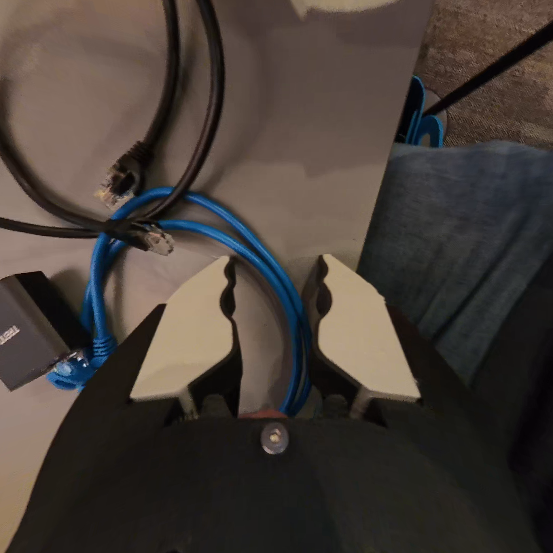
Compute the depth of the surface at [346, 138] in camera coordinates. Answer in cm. 13.5 centimeters.
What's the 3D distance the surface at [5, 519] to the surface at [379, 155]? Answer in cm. 36.6 centimeters.
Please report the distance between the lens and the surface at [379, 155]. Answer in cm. 13.6 centimeters.
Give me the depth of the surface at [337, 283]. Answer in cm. 10.2 centimeters.
